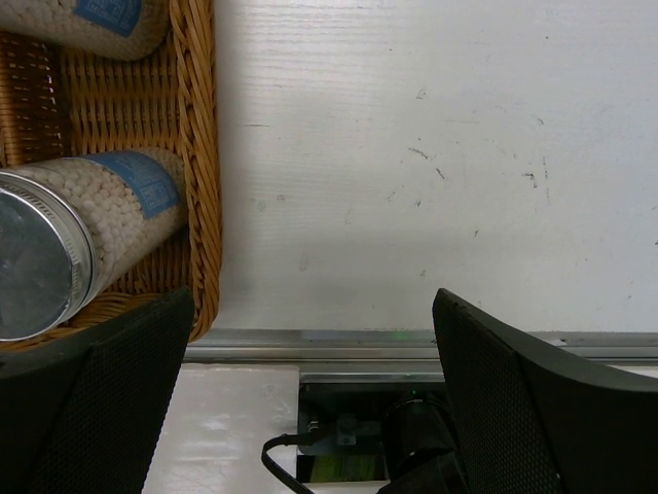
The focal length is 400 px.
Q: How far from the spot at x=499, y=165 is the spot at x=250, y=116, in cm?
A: 17.8
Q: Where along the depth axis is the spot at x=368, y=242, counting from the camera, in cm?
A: 30.3
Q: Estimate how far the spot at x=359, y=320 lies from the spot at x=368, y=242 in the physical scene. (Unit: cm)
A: 6.6
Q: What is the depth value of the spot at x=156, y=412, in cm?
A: 11.9
